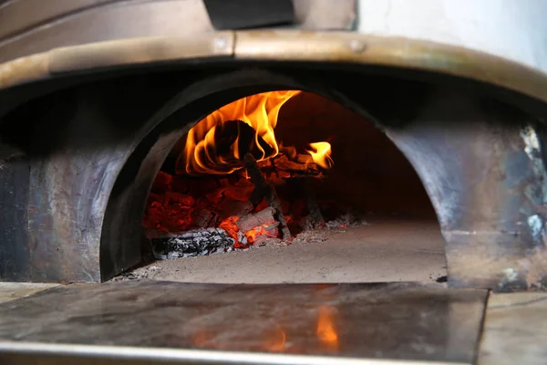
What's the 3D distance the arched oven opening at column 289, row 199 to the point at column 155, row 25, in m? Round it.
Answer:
0.60 m.
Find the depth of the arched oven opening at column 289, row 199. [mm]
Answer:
1310 mm.
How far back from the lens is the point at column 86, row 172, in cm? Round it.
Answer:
93 cm.
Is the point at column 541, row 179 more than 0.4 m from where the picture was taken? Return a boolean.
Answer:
True
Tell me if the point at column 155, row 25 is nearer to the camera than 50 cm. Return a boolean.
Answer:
False
